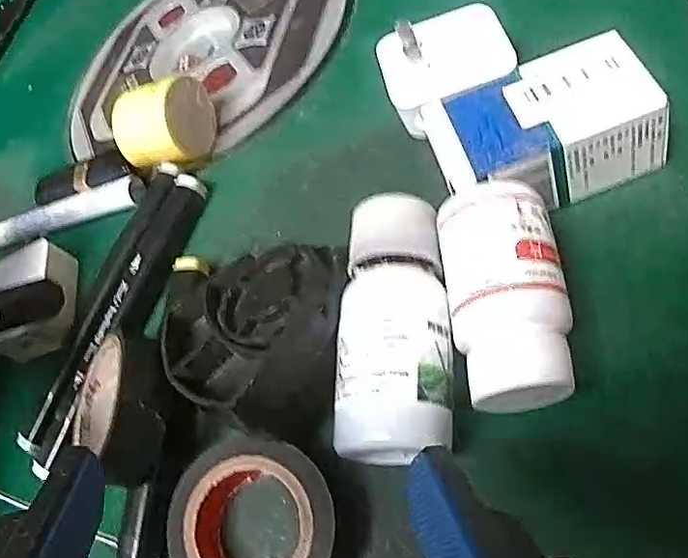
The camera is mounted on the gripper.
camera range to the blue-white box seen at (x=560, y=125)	168mm.
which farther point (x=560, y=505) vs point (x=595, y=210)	Point (x=595, y=210).
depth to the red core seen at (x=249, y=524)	190mm.
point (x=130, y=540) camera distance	187mm.
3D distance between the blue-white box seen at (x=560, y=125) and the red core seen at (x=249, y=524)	164mm.
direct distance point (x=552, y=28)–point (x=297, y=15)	134mm.
